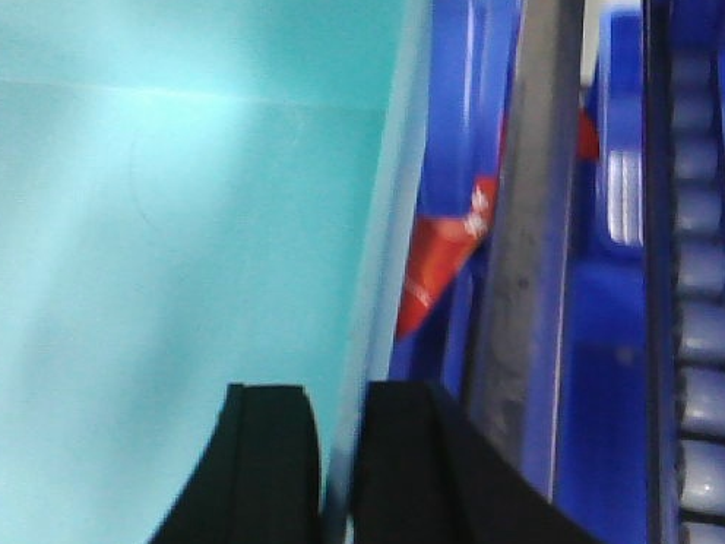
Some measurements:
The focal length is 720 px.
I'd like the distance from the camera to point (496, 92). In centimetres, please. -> about 30 cm
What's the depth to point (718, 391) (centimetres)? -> about 34 cm
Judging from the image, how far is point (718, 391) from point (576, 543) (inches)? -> about 12 in
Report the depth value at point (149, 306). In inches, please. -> about 9 in
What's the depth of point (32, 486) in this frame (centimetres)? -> about 22 cm
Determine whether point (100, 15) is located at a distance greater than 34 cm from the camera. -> no
